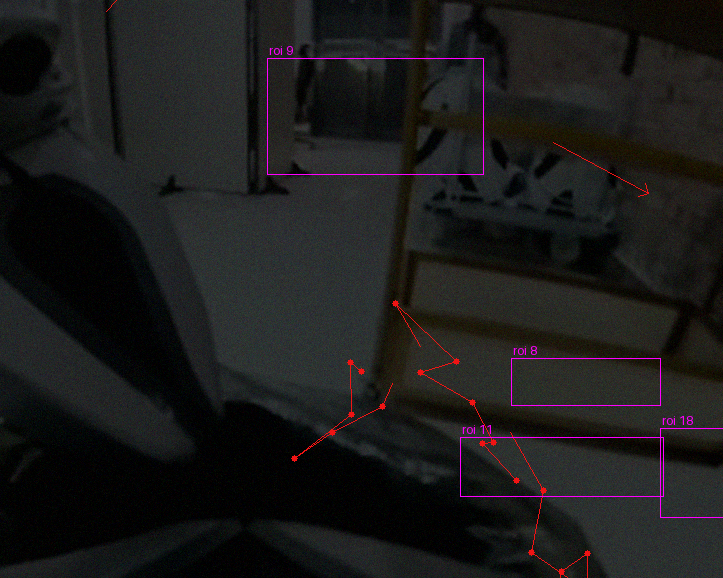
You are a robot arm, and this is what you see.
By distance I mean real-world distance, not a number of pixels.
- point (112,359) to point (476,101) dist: 1.39 m
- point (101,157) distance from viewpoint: 0.11 m
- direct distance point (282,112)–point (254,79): 0.45 m
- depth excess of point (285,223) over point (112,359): 1.58 m
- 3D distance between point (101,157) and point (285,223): 1.59 m
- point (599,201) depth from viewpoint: 1.37 m
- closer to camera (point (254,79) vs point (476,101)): point (476,101)
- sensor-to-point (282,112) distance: 2.30 m
